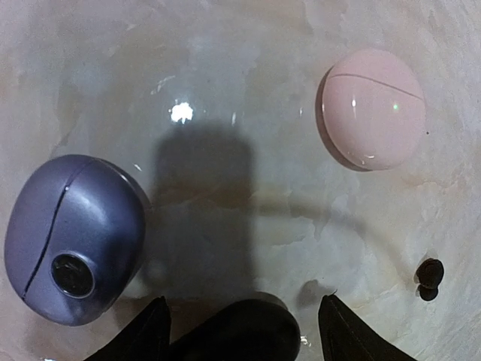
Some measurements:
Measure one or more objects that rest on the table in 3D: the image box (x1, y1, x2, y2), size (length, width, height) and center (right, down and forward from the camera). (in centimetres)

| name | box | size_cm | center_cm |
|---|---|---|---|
| purple oval plastic case | [5, 155, 147, 326] | [5.8, 4.4, 2.8] | [-5.5, 2.0, 7.4] |

